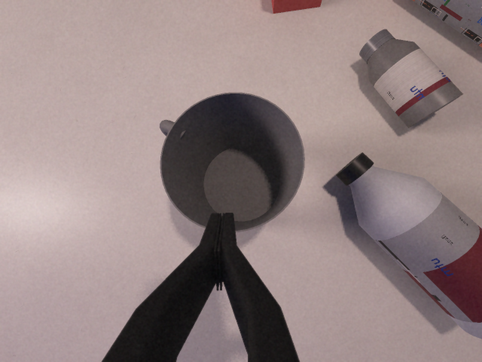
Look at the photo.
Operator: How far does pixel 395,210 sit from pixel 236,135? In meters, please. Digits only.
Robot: 0.15
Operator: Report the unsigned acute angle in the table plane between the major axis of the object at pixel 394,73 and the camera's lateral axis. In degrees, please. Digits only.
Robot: 60
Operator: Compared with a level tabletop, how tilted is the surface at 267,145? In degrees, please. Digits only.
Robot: 84
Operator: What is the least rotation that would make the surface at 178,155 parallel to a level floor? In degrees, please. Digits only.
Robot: 85
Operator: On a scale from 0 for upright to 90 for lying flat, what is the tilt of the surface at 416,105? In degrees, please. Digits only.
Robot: 30
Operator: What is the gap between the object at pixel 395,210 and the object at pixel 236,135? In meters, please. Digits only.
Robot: 0.04
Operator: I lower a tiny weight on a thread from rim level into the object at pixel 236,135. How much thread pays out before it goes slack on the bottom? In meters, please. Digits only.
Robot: 0.09
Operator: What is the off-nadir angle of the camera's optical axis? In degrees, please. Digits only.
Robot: 12
